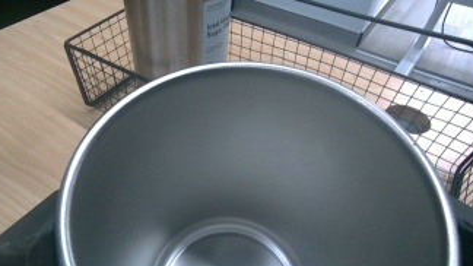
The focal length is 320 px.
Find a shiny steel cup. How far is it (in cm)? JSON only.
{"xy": [257, 212], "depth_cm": 11.1}
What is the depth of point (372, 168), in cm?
8.2
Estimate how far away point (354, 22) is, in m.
1.590
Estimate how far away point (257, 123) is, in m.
0.093
